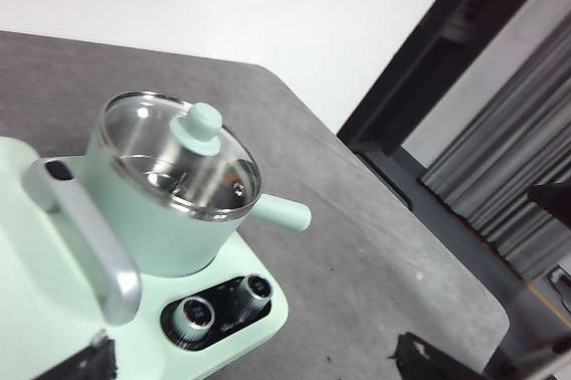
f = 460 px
- Is the straight-line distance from the robot's fingertips to the knob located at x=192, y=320 more than 50 centimeters?
- no
- Which lateral side of the fingertips, as seen in the photo, is the lid on?
- left
- To head to the lid, should the knob move down or up in the image?
- up
- Would advancing the gripper 60 centimeters along its pointing direction carry the fingertips beyond the point level with the lid?
- yes
